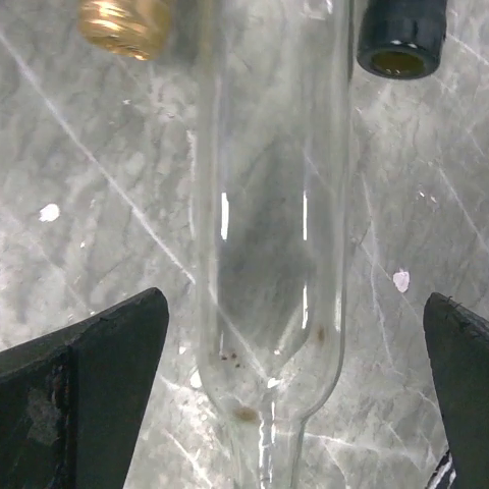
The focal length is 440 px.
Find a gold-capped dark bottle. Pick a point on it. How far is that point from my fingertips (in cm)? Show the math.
Where the fingertips would meet: pixel (293, 299), depth ≈ 14.9 cm
Gold-capped dark bottle: pixel (124, 25), depth ≈ 14.2 cm
Forward = object depth - fingertip depth = 14.2 - 14.9 = -0.7 cm
Right of the fingertips ≈ -5.5 cm
Down from the fingertips ≈ -9.0 cm
Total distance = √(forward² + right² + down²) = √((-0.7)² + (-5.5)² + (-9.0)²) = 10.6 cm
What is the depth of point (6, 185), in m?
0.176
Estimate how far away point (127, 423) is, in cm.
11.7
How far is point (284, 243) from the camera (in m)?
0.203
